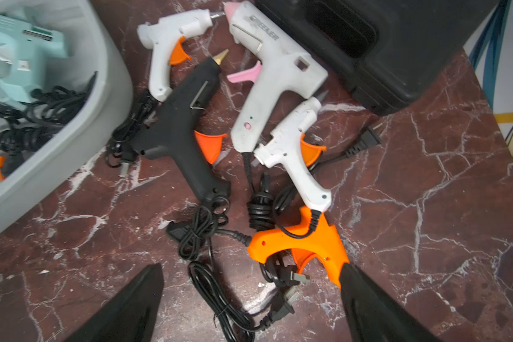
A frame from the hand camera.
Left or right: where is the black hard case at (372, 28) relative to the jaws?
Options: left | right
right
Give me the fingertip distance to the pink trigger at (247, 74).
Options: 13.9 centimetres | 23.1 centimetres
23.1 centimetres
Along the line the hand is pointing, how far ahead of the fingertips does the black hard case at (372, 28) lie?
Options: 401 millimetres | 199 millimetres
199 millimetres
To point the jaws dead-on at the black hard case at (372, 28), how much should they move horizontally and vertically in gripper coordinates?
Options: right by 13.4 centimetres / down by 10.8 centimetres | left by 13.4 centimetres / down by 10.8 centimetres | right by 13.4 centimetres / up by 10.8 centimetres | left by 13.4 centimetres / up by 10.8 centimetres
right by 13.4 centimetres / up by 10.8 centimetres
